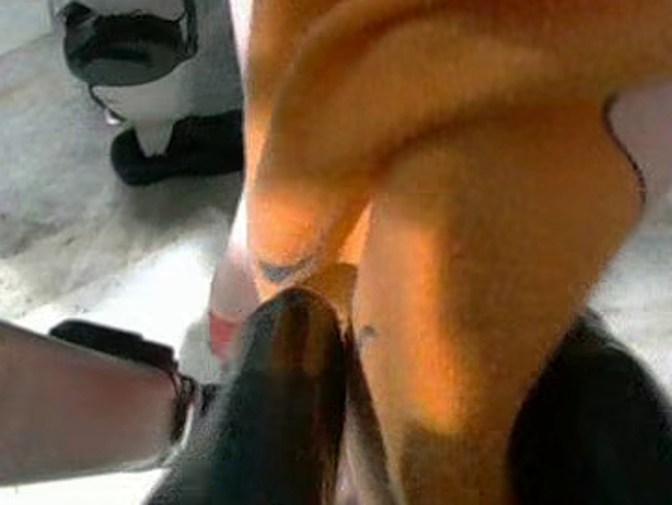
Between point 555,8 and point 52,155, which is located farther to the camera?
point 52,155

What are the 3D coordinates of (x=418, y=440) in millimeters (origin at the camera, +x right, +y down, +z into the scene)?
(7, 17, 66)

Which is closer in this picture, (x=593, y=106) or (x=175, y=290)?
(x=593, y=106)

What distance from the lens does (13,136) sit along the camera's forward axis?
0.88m

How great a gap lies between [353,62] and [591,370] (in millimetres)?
36

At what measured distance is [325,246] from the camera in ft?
0.32

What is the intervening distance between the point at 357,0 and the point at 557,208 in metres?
0.03

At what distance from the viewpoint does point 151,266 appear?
81.9cm

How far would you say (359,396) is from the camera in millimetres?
74

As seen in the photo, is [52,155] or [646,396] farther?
[52,155]

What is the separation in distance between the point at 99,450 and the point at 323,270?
0.33 metres

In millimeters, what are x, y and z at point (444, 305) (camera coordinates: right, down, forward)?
(9, 5, 64)

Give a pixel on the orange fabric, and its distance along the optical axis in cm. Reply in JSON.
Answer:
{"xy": [472, 116], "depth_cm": 6.5}

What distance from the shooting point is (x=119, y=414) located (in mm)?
407

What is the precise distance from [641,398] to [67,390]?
0.34m

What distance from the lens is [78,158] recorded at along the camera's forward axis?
0.86 m

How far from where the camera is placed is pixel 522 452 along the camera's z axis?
0.07 metres

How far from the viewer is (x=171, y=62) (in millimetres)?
545
